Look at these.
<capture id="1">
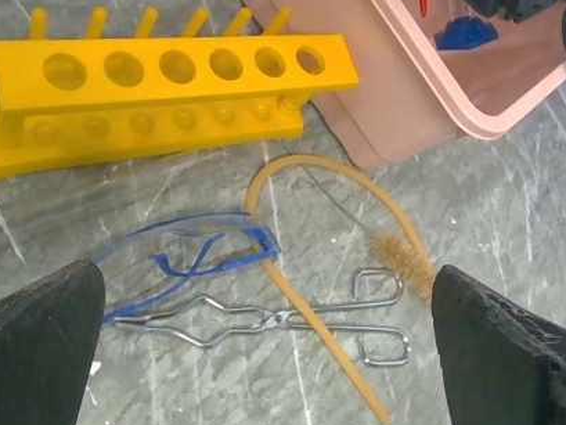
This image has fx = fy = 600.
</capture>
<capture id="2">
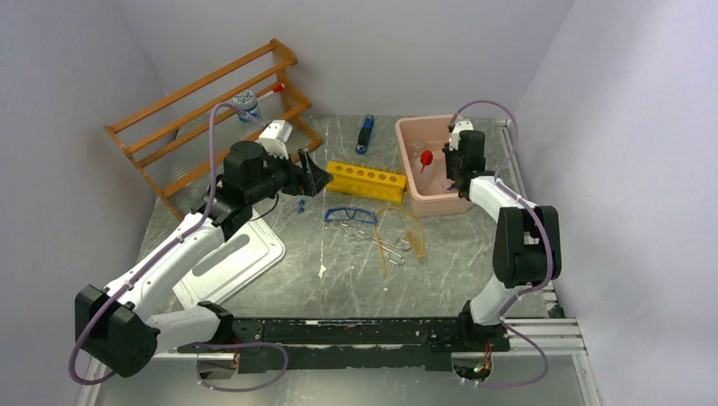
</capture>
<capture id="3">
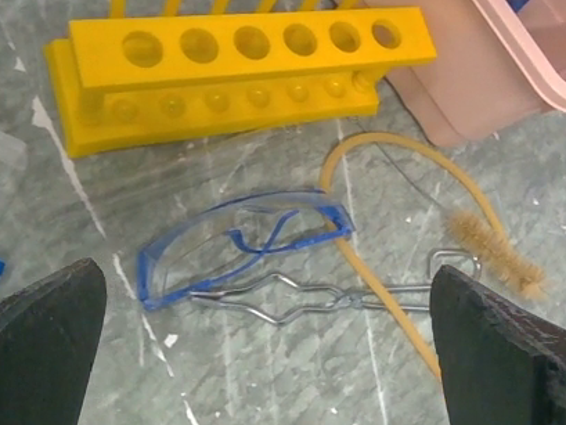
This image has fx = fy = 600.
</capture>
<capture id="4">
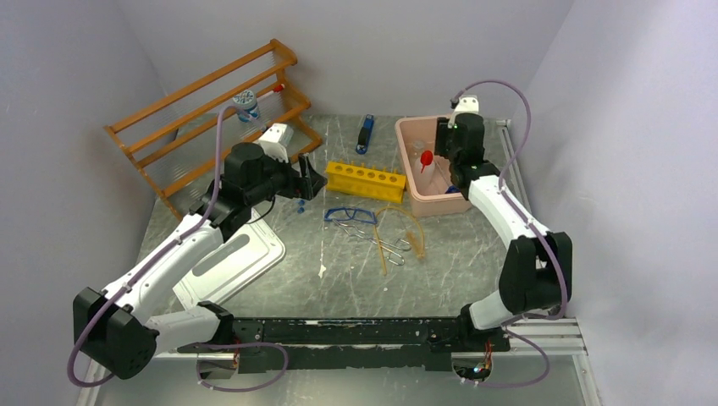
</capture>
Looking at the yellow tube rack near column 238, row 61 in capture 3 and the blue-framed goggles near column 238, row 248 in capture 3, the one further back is the blue-framed goggles.
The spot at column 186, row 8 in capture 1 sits 0.47 metres from the camera.
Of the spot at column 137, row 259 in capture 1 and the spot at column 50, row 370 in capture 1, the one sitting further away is the spot at column 137, row 259 in capture 1.
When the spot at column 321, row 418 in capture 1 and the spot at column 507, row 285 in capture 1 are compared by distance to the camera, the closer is the spot at column 321, row 418 in capture 1.
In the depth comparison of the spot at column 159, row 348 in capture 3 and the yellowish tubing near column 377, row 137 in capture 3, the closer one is the spot at column 159, row 348 in capture 3.
